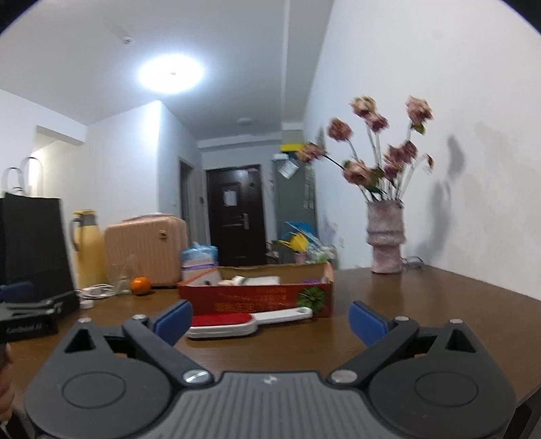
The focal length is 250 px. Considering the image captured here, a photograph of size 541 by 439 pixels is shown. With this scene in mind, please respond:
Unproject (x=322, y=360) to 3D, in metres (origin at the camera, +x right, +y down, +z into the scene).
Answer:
(0.067, 0.158, 0.311)

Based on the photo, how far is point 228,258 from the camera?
5046 mm

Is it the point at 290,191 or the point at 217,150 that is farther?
the point at 217,150

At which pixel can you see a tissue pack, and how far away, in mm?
(200, 258), 790 mm

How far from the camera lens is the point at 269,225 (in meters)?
4.925

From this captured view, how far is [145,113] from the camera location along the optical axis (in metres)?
2.769

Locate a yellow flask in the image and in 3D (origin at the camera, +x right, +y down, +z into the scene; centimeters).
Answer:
[86,250], at (-69.6, 2.4, 75.4)

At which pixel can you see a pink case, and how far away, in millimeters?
(145, 250), 759 millimeters

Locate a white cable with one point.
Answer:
(96,291)

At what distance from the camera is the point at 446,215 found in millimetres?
681

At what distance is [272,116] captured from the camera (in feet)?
12.497

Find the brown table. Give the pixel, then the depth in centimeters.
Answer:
(440, 304), 43.4 centimeters

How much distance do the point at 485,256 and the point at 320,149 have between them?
0.561m

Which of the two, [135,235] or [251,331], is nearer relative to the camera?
[251,331]

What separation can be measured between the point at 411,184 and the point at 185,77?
8.948ft

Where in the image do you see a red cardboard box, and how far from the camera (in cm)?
(260, 301), 48.3 cm

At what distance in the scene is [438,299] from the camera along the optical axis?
462mm

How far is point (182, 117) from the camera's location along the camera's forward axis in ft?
11.234

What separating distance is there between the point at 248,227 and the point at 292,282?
14.210 feet

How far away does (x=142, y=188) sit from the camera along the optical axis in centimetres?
282.4

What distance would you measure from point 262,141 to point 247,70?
2.263 m

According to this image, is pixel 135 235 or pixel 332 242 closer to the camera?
pixel 135 235

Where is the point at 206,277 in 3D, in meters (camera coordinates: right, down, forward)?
(-0.177, 0.089, 0.653)
